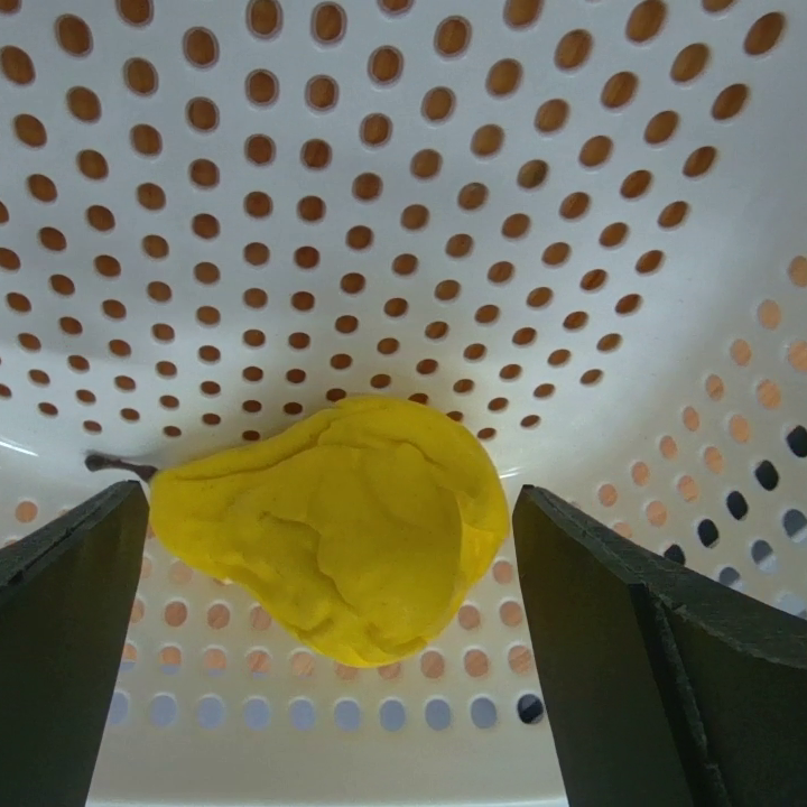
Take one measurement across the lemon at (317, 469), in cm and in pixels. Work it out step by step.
Physical size ≈ 5.2 cm
Edges: (240, 583), (368, 397)
Apparent size = √((368 - 240)² + (583 - 397)²) = 226 px
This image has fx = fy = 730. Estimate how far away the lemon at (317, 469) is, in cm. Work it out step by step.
Depth = focal length × physical size / apparent size = 730 × 5.2 / 226 = 16.8 cm
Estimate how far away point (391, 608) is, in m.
0.150
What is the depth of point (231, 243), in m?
0.156
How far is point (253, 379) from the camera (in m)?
0.186
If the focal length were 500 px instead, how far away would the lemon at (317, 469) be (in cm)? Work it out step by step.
Depth = focal length × physical size / apparent size = 500 × 5.2 / 226 = 11.5 cm
